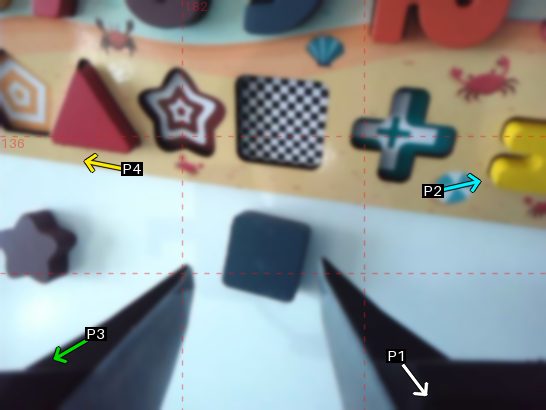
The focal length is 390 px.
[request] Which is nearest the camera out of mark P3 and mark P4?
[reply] Pretty sure it's mark P3.
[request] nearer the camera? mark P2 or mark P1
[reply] Closer: mark P1
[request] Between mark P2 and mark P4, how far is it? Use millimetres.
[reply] approx 160mm
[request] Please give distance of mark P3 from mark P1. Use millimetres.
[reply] Looks like 59mm.
